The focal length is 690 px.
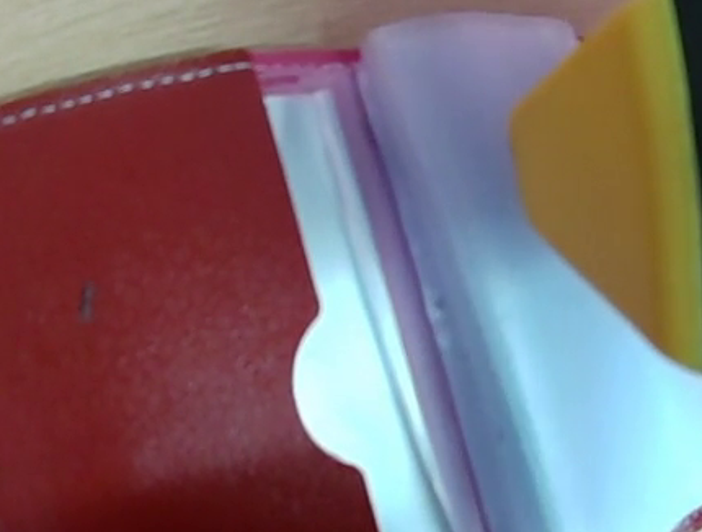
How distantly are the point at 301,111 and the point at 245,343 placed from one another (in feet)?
0.121

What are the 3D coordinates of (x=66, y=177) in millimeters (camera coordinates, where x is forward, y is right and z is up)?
(90, -40, 13)

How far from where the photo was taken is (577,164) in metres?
0.071

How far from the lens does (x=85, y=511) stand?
85 millimetres

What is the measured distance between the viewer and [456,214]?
0.331ft

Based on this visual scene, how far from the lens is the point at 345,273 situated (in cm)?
10.2

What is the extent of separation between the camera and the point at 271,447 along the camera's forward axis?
94 millimetres

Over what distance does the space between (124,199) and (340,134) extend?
0.035 metres

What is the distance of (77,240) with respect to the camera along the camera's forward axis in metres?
0.090

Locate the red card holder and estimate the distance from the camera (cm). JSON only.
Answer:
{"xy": [128, 381], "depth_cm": 8.9}

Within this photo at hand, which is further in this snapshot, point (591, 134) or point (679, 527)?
point (679, 527)

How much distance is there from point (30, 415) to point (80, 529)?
0.017 m

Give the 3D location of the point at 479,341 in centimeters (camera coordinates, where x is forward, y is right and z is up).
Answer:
(10.0, 1.9, -1.1)

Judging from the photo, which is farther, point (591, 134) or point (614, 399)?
point (614, 399)

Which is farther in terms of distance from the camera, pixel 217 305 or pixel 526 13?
pixel 526 13

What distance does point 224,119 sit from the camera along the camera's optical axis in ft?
0.324

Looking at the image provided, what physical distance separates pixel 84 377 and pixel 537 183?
64 millimetres

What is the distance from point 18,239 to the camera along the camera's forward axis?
0.087 meters
